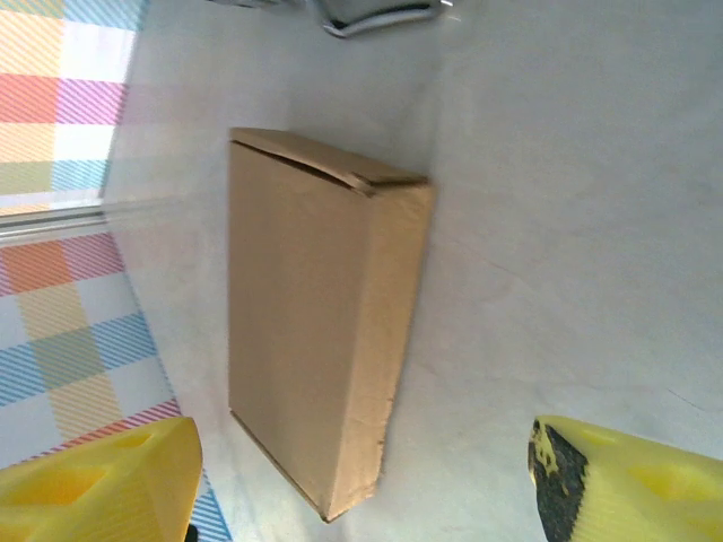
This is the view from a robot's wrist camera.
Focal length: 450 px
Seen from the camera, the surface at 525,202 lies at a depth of 236 mm.
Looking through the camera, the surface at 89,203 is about 820 mm away.
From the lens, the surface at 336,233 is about 269 mm away.
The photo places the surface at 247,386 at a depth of 409 mm.
